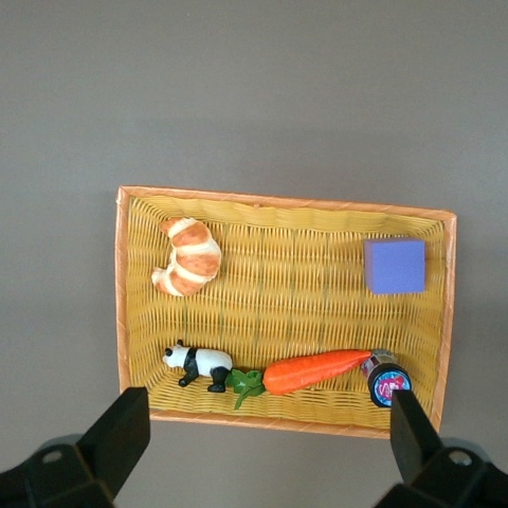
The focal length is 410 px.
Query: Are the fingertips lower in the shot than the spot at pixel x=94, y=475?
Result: no
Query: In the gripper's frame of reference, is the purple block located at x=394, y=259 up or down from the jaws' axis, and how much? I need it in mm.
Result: up: 34
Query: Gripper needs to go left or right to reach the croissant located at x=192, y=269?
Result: left
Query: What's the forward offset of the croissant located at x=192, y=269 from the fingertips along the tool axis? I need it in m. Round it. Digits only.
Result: 0.33
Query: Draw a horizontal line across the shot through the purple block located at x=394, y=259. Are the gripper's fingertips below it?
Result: yes
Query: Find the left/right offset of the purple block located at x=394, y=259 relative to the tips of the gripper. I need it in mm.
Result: right: 123
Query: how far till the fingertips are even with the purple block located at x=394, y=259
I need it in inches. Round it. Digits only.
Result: 12
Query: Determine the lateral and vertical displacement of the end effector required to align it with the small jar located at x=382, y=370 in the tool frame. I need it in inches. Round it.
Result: right: 4, down: 4
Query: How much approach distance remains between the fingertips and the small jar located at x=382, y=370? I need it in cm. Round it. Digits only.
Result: 30
